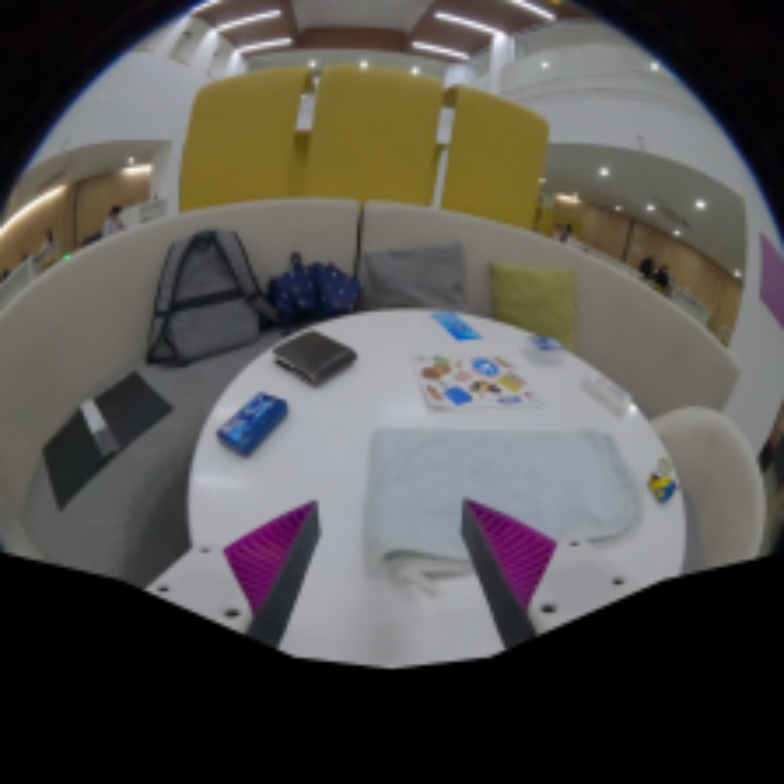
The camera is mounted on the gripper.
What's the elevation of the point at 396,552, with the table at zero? 2.4 cm
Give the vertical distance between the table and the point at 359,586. 0.0 cm
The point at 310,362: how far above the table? 2.3 cm
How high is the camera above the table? 28.8 cm
